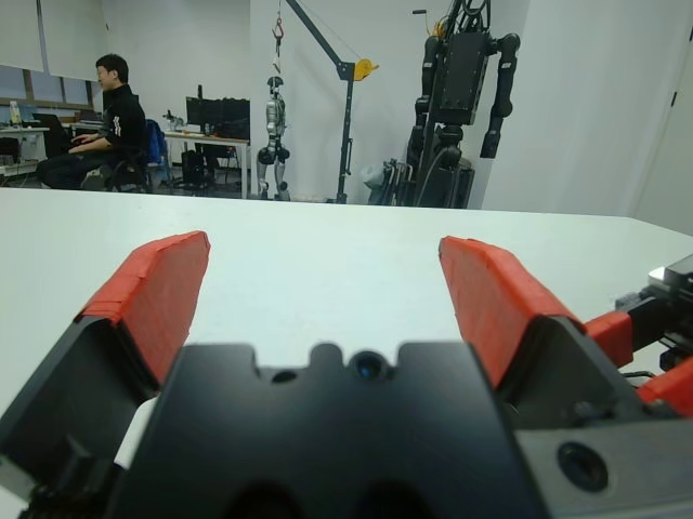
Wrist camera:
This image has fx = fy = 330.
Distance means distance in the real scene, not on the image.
**Question:** How far apart, point to point, are point column 517, row 164 and point column 287, row 348?
**Answer:** approx. 2.53 m

**Question:** How far would I have to move to get from point column 546, row 34 to point column 40, row 135 in a straight line?
**Answer:** approx. 4.01 m

**Question:** What's the camera's distance to point column 517, row 164?
**Answer:** approx. 2.23 m

**Question:** Of the two, point column 546, row 34 and point column 399, row 131, which is closest to the camera?
**Answer:** point column 546, row 34

